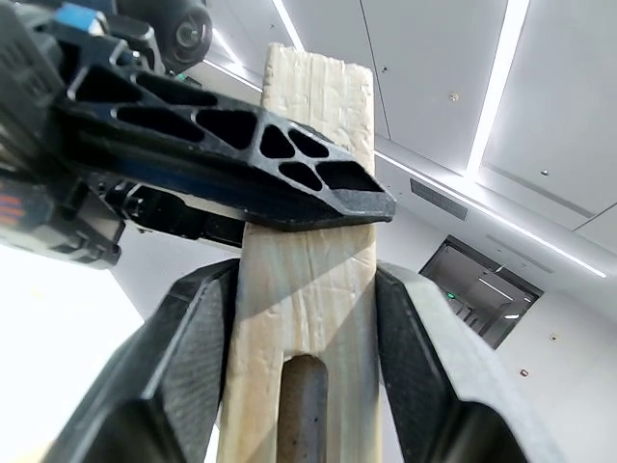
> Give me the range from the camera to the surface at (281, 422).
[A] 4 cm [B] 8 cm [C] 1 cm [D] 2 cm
[B] 8 cm
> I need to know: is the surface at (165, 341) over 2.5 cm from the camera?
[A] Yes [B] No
[A] Yes
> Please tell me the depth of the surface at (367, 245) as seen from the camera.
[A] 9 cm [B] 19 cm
[A] 9 cm
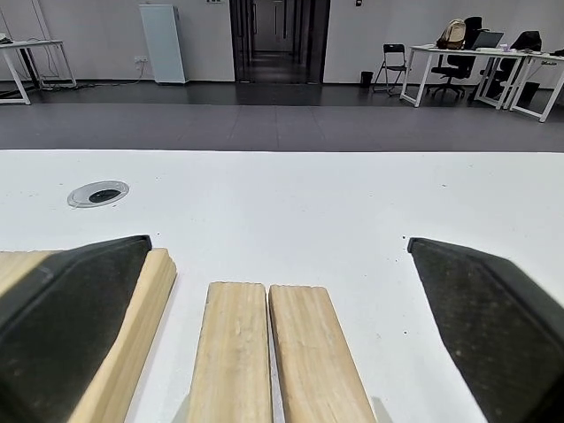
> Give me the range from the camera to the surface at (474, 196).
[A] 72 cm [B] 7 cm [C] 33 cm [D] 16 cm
[C] 33 cm
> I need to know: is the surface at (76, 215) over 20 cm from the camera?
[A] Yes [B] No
[A] Yes
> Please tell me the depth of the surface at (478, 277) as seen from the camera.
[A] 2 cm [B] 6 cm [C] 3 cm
[B] 6 cm
